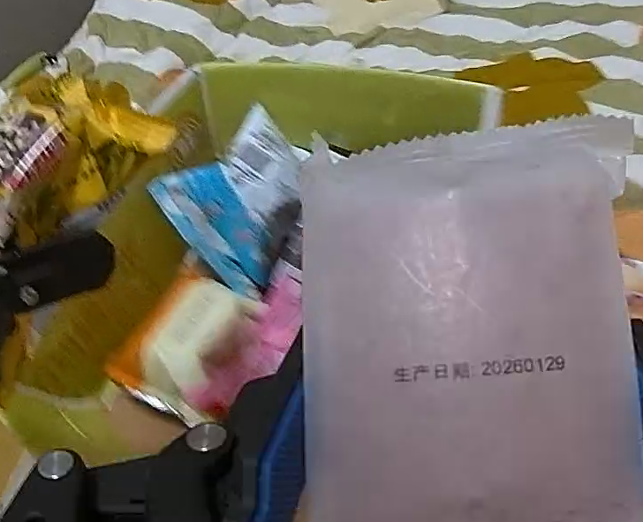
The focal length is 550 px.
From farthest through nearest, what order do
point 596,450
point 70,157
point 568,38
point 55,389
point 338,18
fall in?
point 338,18 > point 568,38 > point 55,389 > point 70,157 > point 596,450

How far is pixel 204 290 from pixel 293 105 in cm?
14.3

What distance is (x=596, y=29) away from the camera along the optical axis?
75.9 cm

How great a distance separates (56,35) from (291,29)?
55.7 centimetres

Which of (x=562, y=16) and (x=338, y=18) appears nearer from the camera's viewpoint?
(x=562, y=16)

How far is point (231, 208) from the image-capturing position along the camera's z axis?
34.8 centimetres

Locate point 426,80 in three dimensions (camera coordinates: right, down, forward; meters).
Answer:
(0.062, -0.111, 0.317)

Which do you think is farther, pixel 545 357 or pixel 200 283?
pixel 200 283

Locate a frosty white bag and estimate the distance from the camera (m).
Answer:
(464, 349), 0.087 m

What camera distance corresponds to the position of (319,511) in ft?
0.309

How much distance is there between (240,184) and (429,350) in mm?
274

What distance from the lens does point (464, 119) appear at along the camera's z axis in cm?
31.4

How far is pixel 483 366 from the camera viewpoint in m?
0.086

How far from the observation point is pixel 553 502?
0.081 metres

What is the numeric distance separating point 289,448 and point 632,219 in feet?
1.888

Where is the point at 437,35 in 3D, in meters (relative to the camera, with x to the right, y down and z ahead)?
(0.188, -0.386, 0.860)

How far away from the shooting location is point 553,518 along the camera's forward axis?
0.266ft

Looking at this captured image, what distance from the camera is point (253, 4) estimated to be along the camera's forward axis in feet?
3.314
